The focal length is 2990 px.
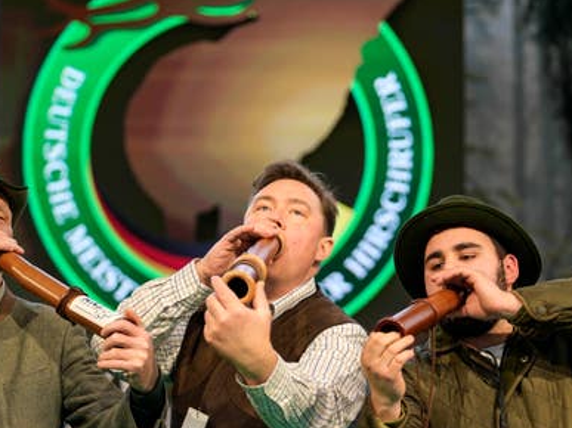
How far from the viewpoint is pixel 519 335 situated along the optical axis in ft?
23.1

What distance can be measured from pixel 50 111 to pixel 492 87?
6.66ft

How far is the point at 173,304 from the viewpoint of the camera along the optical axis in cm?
767

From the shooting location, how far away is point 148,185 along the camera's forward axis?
12422 mm

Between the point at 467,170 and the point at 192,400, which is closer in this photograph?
the point at 192,400

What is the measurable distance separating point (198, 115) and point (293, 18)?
1.87 feet

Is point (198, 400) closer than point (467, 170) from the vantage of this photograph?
Yes

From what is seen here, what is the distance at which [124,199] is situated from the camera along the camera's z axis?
12.4 m

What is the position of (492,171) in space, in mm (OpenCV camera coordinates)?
(905, -184, 13109)

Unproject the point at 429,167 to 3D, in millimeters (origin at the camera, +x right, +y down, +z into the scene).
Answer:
(589, -191, 12308)

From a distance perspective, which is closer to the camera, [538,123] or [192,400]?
[192,400]

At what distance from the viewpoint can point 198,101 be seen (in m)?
12.6

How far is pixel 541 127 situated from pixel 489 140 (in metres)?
0.24

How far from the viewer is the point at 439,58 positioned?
12465 millimetres

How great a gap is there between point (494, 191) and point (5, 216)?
566 centimetres

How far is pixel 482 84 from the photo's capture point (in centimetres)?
1320

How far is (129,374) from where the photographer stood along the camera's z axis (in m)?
6.82

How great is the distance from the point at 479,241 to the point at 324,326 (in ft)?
1.53

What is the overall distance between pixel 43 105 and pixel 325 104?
1.18 m

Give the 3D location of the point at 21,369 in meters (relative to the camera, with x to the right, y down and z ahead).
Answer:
(-0.66, 0.39, 7.43)

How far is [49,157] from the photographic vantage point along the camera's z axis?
40.6 ft
